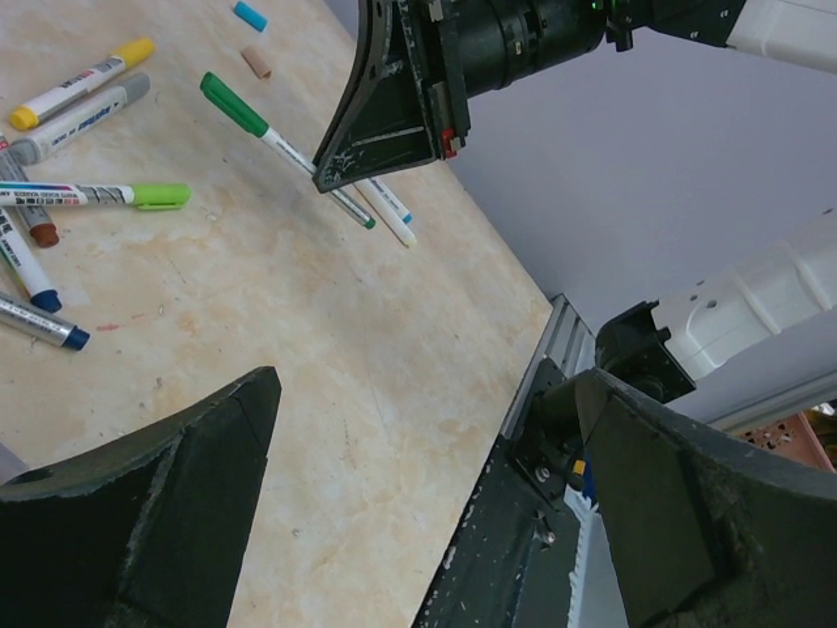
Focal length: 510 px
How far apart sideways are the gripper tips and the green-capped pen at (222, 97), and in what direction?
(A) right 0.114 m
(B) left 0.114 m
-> B
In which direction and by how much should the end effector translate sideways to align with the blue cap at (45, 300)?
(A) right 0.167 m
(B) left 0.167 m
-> B
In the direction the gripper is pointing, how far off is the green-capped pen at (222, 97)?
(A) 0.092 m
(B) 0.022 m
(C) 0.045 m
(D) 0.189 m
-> D
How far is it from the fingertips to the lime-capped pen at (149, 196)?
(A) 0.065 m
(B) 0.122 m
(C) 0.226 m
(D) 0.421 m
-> C
